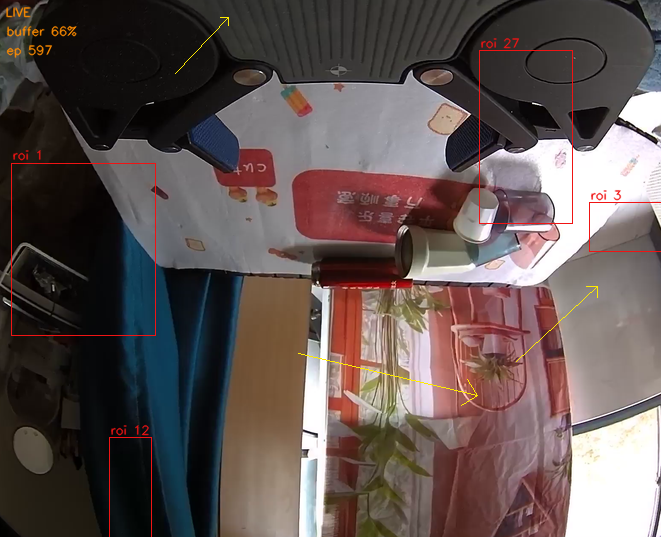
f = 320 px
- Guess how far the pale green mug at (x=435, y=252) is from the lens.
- Approximately 48.7 cm.
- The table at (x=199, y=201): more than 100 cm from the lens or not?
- No.
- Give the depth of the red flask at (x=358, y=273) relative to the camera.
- Approximately 60.8 cm.
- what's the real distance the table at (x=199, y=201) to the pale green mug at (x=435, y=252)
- Approximately 39.7 cm.
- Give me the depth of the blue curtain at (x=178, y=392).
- Approximately 57.7 cm.
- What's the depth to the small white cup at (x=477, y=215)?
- Approximately 42.1 cm.
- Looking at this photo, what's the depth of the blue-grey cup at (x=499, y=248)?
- Approximately 47.4 cm.
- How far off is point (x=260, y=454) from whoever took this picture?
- Approximately 73.5 cm.
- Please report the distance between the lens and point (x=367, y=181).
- Approximately 44.4 cm.
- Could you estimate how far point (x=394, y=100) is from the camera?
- Approximately 32.0 cm.
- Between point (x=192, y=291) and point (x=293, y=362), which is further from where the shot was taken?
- Point (x=293, y=362).
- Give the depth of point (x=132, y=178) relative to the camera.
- Approximately 43.9 cm.
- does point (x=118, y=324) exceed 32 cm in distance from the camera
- Yes.
